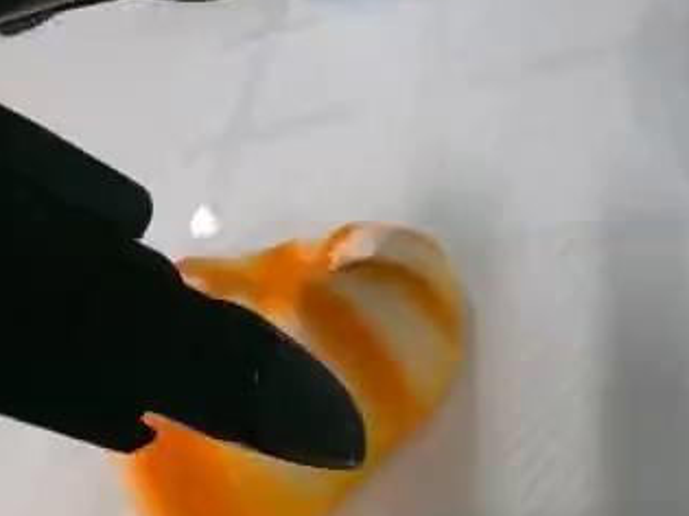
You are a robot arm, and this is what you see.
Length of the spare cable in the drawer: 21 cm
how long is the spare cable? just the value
21 cm

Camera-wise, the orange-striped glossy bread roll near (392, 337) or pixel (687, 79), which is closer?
Looks like the orange-striped glossy bread roll near (392, 337).

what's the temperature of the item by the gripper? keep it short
can't tell from a photo

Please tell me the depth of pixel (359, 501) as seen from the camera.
Estimated at 23 centimetres.

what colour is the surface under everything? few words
white or light grey

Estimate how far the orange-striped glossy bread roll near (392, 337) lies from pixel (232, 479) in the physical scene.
Somewhere around 5 centimetres.

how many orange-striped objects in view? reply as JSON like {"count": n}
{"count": 1}

